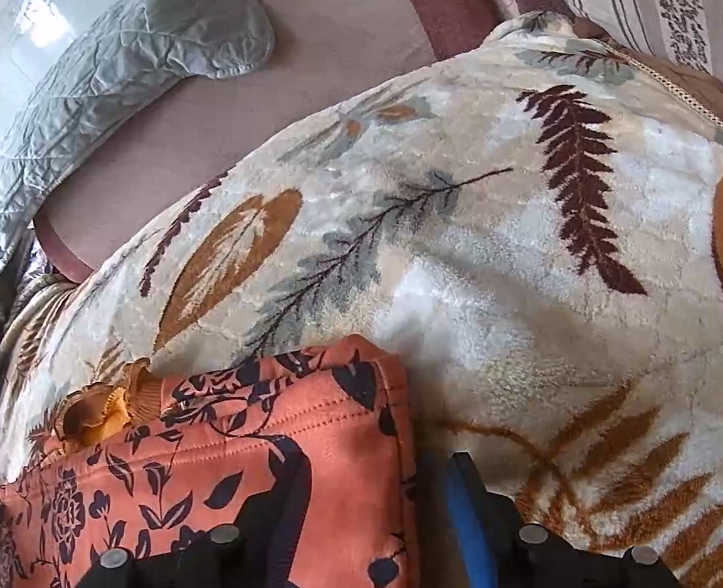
distance from camera to the point at (452, 282)	0.173 metres
distance from camera to the point at (74, 526)	0.176 metres
distance from camera to the point at (340, 241)	0.248 metres
distance from camera to the point at (506, 118)	0.261 metres
distance from camera to the point at (291, 201)	0.310 metres
distance from camera to the point at (394, 511)	0.099 metres
the point at (428, 516) camera range	0.120 metres
distance from the point at (340, 241) to the point at (428, 516)	0.175 metres
